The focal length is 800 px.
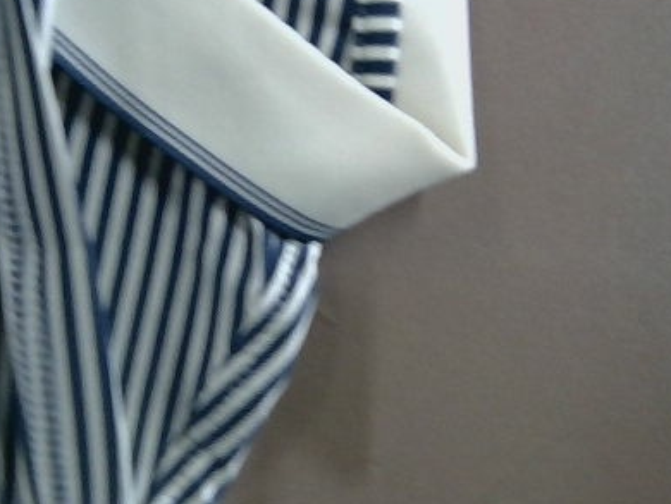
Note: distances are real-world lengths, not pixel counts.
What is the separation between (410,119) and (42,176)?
0.083 m

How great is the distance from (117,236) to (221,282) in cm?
2.5

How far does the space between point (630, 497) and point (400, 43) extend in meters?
0.128

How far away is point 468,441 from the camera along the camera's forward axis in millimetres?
199

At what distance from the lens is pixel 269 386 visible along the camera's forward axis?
17.9 cm

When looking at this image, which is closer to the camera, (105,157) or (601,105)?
(105,157)

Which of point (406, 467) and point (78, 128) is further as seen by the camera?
point (406, 467)

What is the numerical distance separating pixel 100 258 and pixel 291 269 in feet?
0.140

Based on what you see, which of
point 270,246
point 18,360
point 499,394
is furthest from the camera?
point 499,394

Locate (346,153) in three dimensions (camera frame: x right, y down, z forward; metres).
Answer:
(0.002, -0.022, 0.180)

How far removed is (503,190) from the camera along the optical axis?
201 mm

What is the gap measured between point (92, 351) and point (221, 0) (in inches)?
3.19

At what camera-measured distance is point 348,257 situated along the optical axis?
0.188m

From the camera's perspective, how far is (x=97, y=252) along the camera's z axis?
0.166 m

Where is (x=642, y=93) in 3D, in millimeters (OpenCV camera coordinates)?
(79, -41, 212)

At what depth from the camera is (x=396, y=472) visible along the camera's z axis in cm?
19.3

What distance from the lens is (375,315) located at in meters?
0.191

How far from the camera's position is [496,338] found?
0.660 feet

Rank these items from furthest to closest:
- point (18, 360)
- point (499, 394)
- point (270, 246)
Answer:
point (499, 394) > point (270, 246) > point (18, 360)

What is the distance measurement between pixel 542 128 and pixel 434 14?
4.1cm

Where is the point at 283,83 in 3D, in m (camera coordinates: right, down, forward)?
(-0.012, -0.037, 0.175)

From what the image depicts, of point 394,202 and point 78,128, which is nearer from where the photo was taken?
point 78,128

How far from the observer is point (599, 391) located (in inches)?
8.26
